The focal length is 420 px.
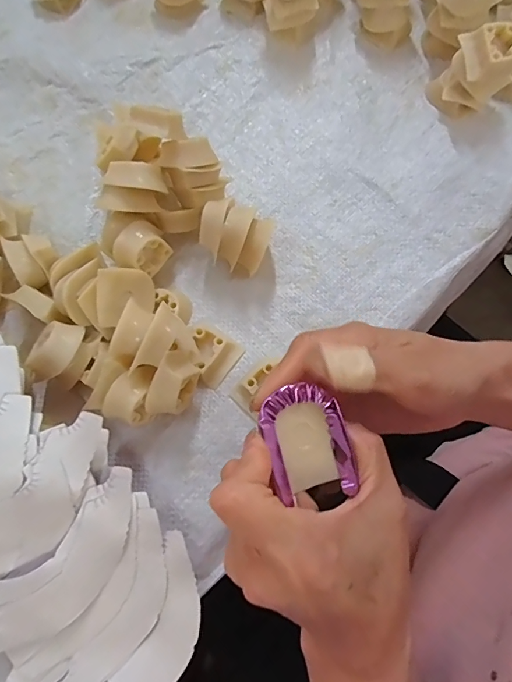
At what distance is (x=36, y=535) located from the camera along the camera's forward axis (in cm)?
24.7

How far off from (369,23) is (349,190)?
16.5cm

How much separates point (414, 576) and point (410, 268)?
0.222 metres

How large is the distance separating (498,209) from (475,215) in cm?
2.0

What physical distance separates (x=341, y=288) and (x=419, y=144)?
0.150 m

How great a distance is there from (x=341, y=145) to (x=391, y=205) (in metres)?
0.071

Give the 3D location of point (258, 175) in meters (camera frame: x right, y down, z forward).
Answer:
(0.002, -0.143, 0.355)

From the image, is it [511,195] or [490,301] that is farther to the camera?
[490,301]

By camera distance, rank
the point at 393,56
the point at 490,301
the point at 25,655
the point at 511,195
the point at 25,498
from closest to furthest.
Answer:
the point at 25,498 → the point at 25,655 → the point at 511,195 → the point at 393,56 → the point at 490,301

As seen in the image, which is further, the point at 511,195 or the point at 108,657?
the point at 511,195

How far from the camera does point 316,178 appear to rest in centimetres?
35.2

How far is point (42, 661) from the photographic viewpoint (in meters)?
0.264

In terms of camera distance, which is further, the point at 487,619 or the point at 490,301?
the point at 490,301

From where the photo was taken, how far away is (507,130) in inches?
13.93

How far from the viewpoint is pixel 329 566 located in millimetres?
167

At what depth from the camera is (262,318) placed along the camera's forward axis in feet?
1.067

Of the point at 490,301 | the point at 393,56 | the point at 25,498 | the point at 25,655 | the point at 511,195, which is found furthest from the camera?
the point at 490,301

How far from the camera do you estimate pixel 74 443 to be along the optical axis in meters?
0.245

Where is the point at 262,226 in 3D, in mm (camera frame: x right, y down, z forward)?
(5, -84, 304)

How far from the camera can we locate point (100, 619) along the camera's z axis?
0.876 ft

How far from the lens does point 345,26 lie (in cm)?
39.1

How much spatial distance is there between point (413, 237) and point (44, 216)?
0.308 m

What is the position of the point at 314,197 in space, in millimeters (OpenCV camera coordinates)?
(49, -121, 349)
